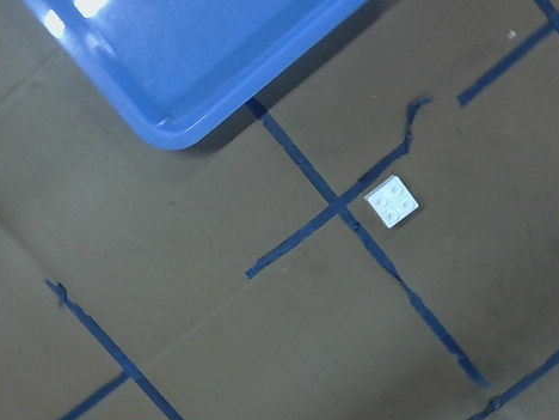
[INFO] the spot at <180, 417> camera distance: 508 millimetres.
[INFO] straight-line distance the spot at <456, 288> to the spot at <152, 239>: 277 millimetres.
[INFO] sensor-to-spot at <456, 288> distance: 494 millimetres.
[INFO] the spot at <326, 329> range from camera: 498 millimetres.
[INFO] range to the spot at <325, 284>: 494 millimetres.
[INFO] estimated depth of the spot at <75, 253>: 492 millimetres.
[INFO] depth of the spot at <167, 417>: 508 millimetres.
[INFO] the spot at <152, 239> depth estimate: 490 millimetres.
